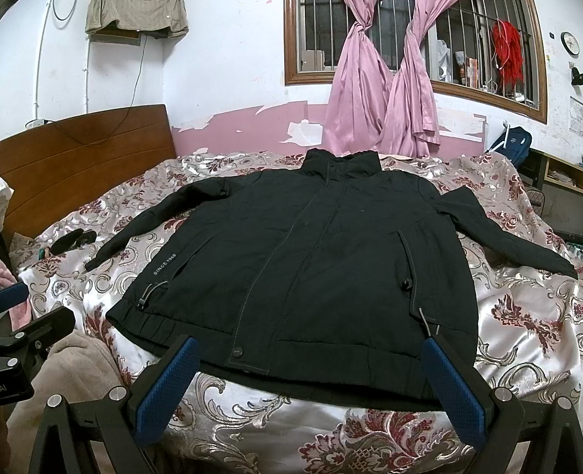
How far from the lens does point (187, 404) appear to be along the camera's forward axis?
0.868 ft

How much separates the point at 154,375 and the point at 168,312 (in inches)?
11.10

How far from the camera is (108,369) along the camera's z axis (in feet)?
0.846

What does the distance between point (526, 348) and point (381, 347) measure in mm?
192

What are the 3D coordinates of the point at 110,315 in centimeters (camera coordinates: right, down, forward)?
(-27.0, 10.7, 30.9)

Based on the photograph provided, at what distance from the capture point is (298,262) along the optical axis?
0.346 meters

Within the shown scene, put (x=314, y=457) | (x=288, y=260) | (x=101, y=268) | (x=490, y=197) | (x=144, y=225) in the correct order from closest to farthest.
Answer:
(x=314, y=457), (x=288, y=260), (x=101, y=268), (x=144, y=225), (x=490, y=197)

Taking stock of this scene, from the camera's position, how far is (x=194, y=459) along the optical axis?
247mm

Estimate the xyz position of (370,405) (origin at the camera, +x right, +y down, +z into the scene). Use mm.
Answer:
(82, 176, 226)

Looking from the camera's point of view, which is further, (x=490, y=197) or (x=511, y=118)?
(x=511, y=118)

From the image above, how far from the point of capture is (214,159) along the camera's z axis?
144.6 cm

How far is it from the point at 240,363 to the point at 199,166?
138.9 cm

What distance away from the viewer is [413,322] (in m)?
0.236

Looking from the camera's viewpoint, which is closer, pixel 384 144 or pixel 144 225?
pixel 144 225

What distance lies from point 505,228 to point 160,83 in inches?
84.38

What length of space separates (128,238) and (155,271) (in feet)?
0.651

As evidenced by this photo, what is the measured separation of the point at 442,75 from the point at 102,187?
6.650 ft

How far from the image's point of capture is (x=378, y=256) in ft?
1.039

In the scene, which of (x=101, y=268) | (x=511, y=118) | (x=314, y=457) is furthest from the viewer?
(x=511, y=118)

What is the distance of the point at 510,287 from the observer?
0.365 metres

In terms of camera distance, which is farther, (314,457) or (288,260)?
(288,260)

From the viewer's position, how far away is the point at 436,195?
21.95 inches

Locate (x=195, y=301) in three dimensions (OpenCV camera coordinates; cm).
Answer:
(-12.9, 8.2, 32.5)
